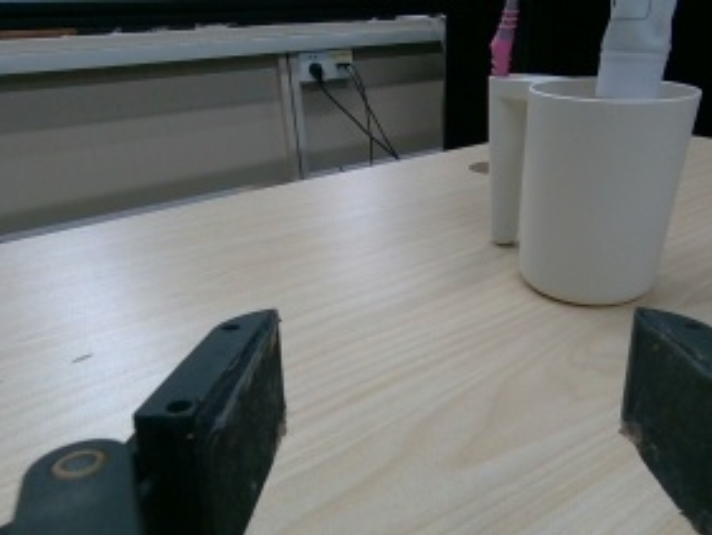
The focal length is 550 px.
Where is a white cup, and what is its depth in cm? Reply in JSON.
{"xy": [606, 145], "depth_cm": 23.1}
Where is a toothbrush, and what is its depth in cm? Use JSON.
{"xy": [502, 44], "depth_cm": 29.3}
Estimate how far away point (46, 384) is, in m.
0.229
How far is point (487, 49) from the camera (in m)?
1.392
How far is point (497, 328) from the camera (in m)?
0.258
